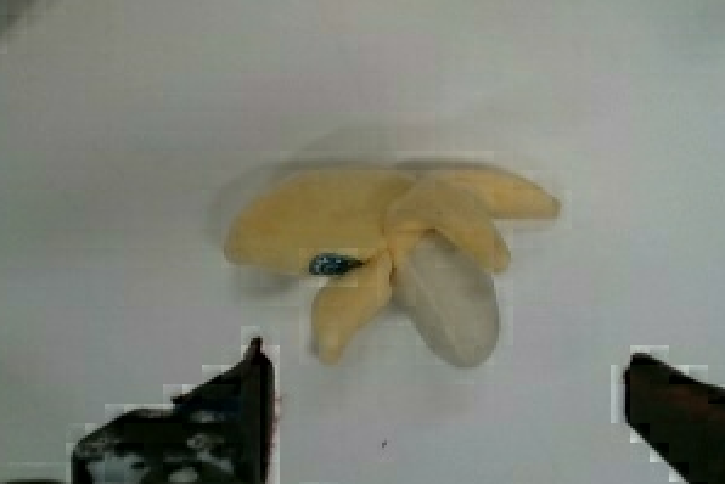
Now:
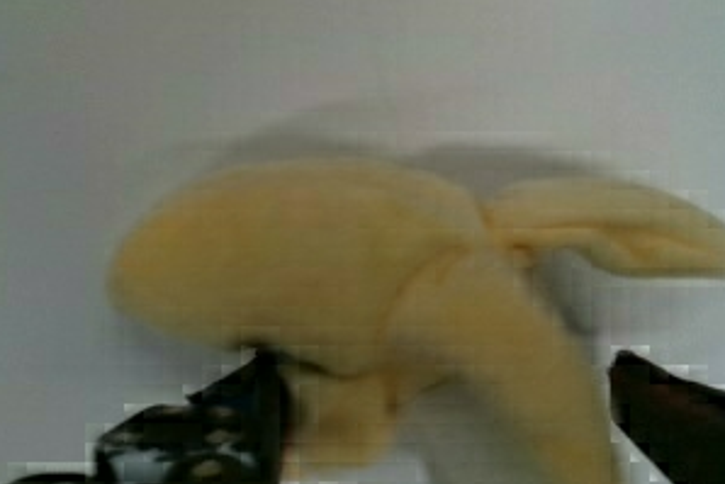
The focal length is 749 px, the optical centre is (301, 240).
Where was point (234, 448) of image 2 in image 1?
on the gripper
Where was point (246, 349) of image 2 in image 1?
[245, 347]
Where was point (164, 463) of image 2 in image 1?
on the gripper
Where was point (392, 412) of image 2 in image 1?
[327, 367]
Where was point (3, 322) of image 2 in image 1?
[114, 355]
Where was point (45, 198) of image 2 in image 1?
[124, 286]
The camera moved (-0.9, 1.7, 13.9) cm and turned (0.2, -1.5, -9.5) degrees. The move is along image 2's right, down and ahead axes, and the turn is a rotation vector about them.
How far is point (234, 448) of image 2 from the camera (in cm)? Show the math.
Same point in image 1: it moves with the camera, so can't triangulate
Depth by eye ≈ 11.0 cm
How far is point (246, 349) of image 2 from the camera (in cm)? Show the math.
Same point in image 1: (245, 347)
Lens distortion: small
Without the rotation = (245, 347) rotated by (-0.2, 1.5, 9.5) degrees = (248, 340)
Disparity in y = 340 - 349 = -9 px, too small to triangulate
Depth by eye ≈ 16.0 cm
